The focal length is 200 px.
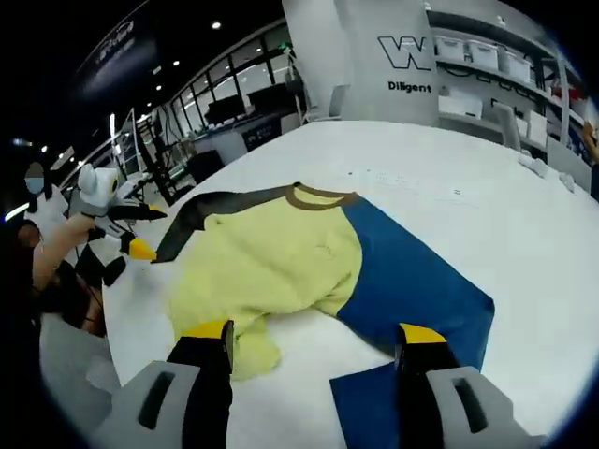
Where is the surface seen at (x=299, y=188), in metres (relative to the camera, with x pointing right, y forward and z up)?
(-0.022, 0.384, 0.090)

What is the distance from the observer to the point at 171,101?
374.9 centimetres

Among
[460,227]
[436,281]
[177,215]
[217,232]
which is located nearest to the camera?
[436,281]

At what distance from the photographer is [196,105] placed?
3841mm

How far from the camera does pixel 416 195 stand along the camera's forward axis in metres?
0.307

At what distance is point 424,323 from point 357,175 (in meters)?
0.321

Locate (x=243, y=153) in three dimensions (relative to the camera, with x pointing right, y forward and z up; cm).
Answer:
(-73.0, 195.3, 88.0)

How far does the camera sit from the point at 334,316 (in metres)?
0.186

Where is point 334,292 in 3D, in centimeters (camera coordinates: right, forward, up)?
(2.6, 20.2, -6.2)

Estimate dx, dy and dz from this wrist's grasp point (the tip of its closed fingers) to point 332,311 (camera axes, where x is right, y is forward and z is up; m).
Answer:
(0.011, 0.058, -0.021)

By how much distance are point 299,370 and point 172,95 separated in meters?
6.709

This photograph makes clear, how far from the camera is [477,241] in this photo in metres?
0.206

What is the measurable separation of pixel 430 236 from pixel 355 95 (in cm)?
254.2

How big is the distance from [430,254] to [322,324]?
152 millimetres

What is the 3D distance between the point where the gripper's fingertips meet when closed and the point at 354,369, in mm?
72

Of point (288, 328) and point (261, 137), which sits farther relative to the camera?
point (261, 137)

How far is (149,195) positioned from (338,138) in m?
4.204

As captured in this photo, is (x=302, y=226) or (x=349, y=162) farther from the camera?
(x=349, y=162)

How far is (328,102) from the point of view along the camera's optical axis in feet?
6.375

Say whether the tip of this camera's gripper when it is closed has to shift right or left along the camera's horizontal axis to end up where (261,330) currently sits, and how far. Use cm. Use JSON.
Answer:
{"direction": "left", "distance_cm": 6.3}

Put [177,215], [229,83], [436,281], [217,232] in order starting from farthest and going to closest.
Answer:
[229,83], [177,215], [217,232], [436,281]

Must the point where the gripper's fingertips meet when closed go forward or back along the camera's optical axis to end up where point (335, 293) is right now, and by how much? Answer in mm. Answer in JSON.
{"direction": "forward", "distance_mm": 73}

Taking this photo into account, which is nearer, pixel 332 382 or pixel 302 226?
pixel 332 382

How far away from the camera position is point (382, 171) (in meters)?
0.390

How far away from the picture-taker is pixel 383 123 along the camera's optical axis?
2.429 ft

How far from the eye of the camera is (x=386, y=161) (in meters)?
0.430

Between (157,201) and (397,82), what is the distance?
4.336 metres
